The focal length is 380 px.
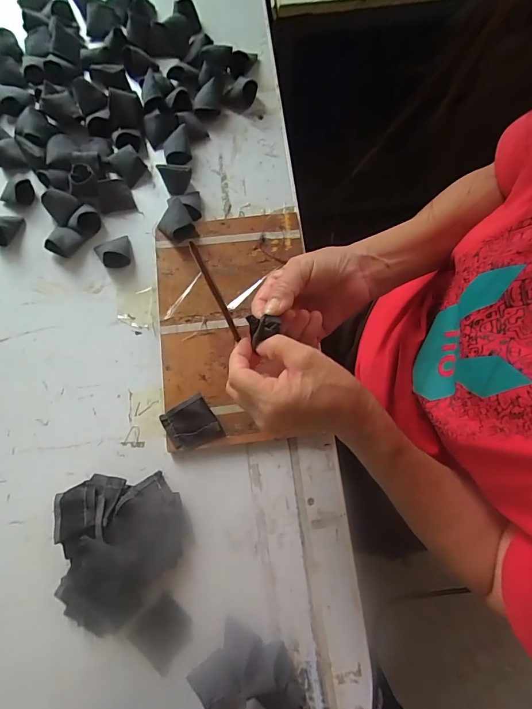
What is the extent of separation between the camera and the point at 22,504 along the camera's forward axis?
415 millimetres

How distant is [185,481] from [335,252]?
28.2cm

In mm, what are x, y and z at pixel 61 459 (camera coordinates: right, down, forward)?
(-229, 118, 425)

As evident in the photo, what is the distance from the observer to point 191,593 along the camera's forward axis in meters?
0.390

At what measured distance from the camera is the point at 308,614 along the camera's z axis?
390mm

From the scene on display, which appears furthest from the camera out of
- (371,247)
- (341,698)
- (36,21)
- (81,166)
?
(36,21)

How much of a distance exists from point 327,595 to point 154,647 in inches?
7.10

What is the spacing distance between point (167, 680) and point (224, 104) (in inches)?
26.05

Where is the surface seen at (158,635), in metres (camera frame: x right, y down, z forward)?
(-0.108, 0.281, 0.379)

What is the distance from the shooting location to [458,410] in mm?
298

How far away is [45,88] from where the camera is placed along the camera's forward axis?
478 millimetres

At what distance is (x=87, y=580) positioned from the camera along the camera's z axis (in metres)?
0.373

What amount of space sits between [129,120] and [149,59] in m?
0.103

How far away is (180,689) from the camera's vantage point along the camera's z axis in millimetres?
370

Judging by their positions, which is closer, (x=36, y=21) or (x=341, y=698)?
(x=341, y=698)

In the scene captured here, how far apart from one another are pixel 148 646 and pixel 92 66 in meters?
0.681

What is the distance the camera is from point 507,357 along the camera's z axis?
9.87 inches

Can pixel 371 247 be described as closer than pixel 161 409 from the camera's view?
Yes

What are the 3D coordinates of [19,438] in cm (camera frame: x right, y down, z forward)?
(-28.0, 9.5, 43.0)

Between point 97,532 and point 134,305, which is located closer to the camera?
point 97,532

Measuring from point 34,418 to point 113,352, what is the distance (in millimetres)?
115

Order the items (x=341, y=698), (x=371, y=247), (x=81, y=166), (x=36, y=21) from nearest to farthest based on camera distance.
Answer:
(x=371, y=247) < (x=341, y=698) < (x=81, y=166) < (x=36, y=21)

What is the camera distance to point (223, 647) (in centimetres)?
38.0
